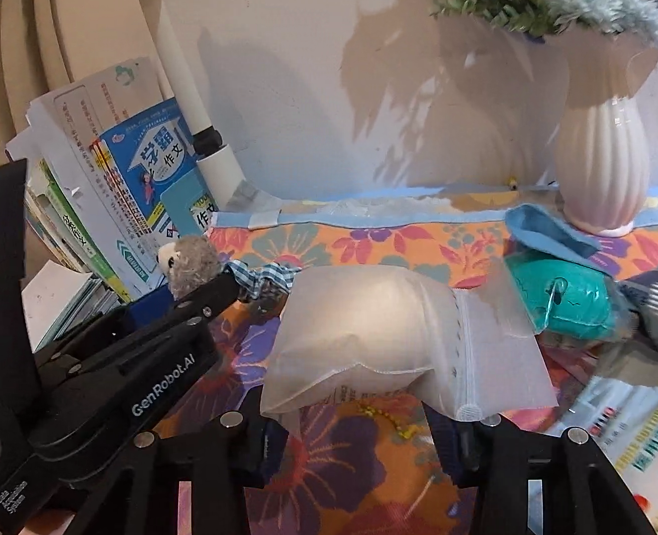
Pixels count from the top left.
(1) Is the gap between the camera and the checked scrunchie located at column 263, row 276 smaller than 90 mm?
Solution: No
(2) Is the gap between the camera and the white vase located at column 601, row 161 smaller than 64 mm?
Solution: No
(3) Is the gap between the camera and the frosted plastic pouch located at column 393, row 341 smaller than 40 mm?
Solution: No
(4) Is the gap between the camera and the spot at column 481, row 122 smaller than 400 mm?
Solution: Yes
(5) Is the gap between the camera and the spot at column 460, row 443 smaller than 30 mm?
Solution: No
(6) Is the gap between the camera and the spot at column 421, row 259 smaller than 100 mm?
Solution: No
